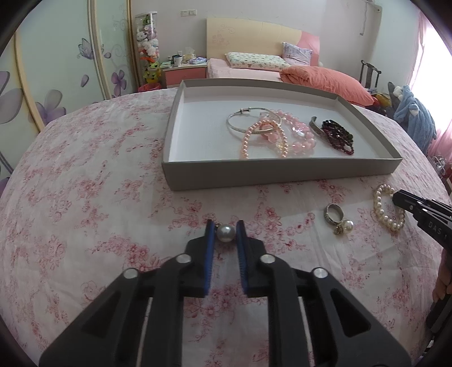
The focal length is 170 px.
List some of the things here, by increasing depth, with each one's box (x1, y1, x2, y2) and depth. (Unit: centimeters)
- silver ring: [324, 203, 344, 226], 13.4 cm
- pink pearl bracelet: [241, 120, 289, 159], 17.7 cm
- gray white box: [162, 79, 402, 191], 18.2 cm
- pink crystal bracelet: [259, 110, 316, 154], 19.0 cm
- coral pink pillow: [280, 66, 374, 106], 90.6 cm
- floral pillow: [225, 52, 290, 71], 140.7 cm
- pink nightstand: [162, 63, 207, 88], 154.7 cm
- floral pillow: [282, 42, 313, 66], 156.2 cm

